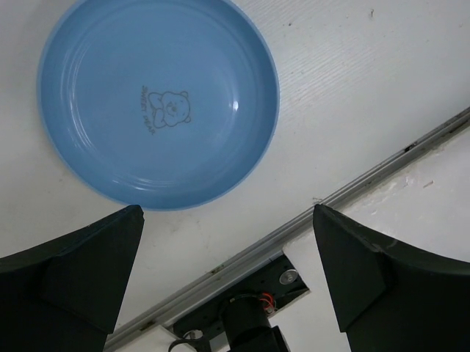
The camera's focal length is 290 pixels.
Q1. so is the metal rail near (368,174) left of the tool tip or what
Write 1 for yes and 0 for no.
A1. 0

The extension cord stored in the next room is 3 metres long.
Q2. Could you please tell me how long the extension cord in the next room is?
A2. 3 metres.

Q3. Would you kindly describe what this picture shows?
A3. A round blue plate with a small bear drawing sits on a white surface beside a metal strip, with two dark gripper fingers reaching in from the lower edge of the view.

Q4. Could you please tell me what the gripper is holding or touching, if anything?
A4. Nothing; it appears empty.

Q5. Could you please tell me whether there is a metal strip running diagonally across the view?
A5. Yes, there is.

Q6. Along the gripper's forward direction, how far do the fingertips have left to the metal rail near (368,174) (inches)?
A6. Roughly 6.5 inches.

